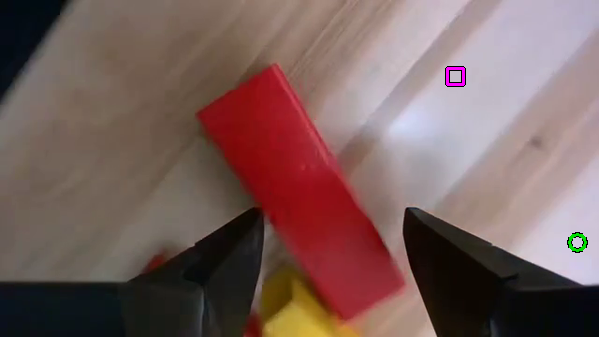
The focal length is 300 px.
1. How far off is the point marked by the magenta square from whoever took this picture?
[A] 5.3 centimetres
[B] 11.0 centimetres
B
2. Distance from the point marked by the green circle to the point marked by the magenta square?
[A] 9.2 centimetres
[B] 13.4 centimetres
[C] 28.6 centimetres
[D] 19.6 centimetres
A
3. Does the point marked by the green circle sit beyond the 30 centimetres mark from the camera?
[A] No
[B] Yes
A
